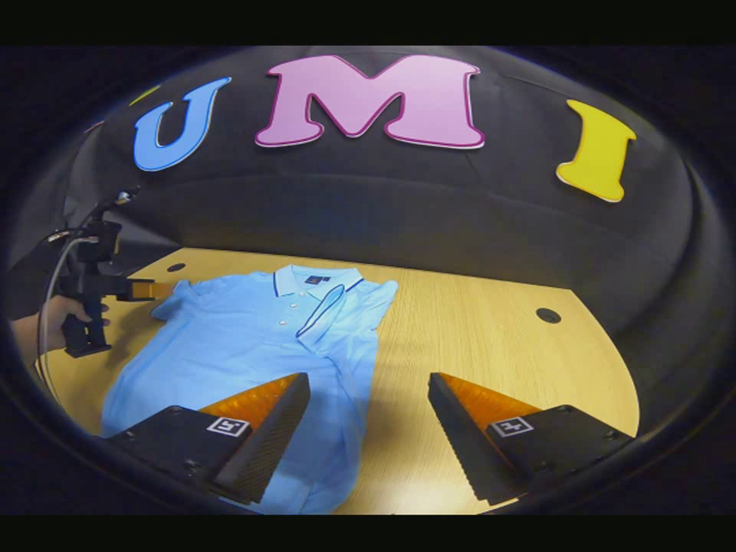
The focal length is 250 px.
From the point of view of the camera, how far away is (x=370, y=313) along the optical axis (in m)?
0.40

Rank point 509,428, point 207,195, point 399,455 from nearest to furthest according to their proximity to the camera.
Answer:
point 509,428
point 399,455
point 207,195

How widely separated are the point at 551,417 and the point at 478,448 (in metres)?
0.03

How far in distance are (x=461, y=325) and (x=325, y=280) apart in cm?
27.6

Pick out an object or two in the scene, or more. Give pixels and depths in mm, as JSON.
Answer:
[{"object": "shirt", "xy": [245, 345], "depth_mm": 312}]

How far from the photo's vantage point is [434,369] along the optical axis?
29.8cm

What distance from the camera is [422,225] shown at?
1.546 ft

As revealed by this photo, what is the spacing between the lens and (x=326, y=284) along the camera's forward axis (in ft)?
1.51

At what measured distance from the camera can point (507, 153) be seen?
0.33 m

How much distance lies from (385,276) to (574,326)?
0.44m

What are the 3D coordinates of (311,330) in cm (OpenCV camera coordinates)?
(-8.0, 8.7, 33.3)

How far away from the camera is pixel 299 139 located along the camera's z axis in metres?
0.37

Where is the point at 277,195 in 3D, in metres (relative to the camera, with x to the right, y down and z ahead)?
(-0.192, -0.194, 0.469)

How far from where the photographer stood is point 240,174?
43.9 centimetres

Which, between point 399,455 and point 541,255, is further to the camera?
point 541,255

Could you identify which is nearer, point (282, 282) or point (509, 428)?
point (509, 428)

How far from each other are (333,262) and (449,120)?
1.384ft

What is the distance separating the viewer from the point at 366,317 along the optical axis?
385 mm
